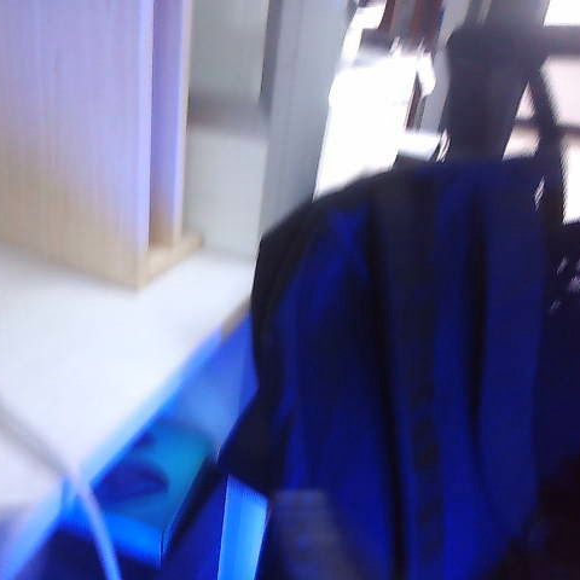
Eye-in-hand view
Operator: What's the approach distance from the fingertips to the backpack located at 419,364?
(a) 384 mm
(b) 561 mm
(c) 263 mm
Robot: c
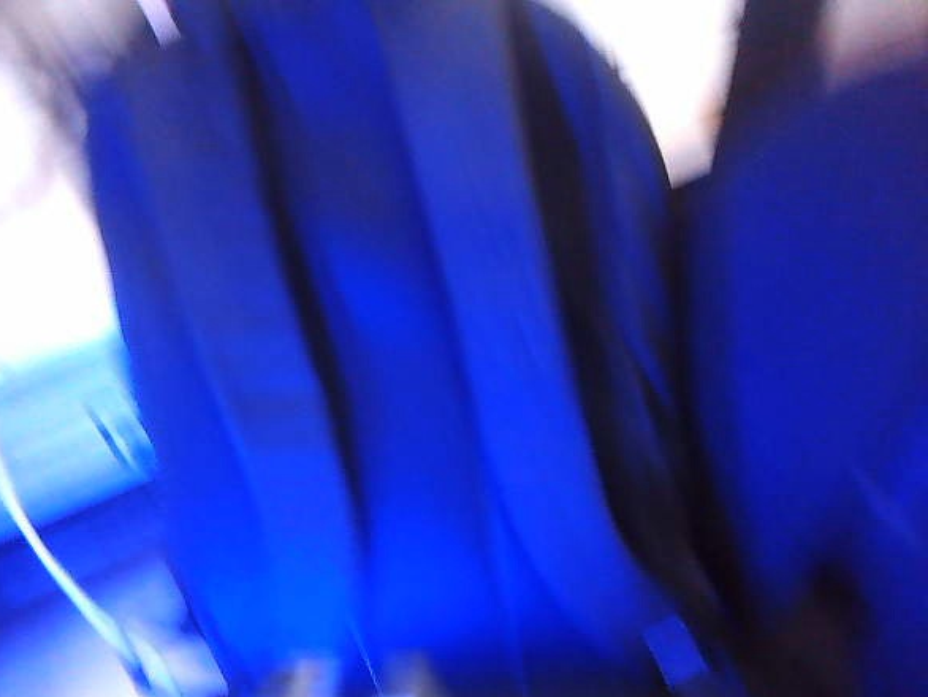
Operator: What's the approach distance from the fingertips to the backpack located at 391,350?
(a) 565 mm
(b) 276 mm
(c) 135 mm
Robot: b
